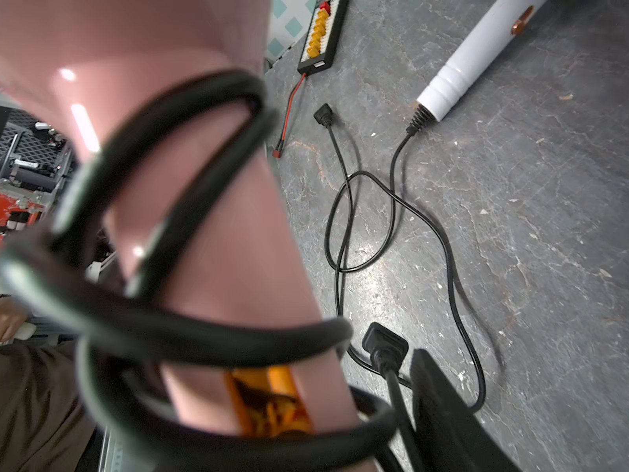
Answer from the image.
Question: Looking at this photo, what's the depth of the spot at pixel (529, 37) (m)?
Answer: 0.243 m

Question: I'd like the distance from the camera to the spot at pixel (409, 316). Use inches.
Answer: 10.2 in

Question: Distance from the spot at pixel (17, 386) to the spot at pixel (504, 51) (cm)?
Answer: 108.0 cm

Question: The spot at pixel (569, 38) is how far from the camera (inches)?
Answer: 8.7 in

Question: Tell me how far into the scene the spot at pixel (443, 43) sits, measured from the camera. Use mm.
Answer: 305 mm

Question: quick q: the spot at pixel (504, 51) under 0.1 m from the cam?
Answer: No

